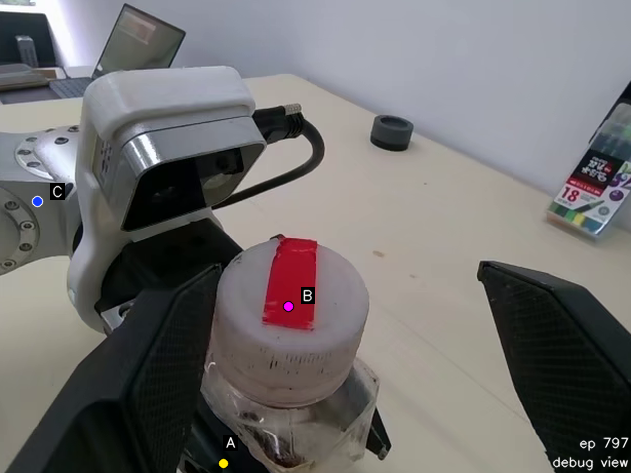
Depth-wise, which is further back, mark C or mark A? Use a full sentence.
Comparing how far mark C and mark A are from the camera, the farther is mark C.
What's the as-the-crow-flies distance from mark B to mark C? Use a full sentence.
The 3D distance between mark B and mark C comes to 151 millimeters.
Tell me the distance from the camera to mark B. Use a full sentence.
The camera's distance to mark B comes out to 98 millimeters.
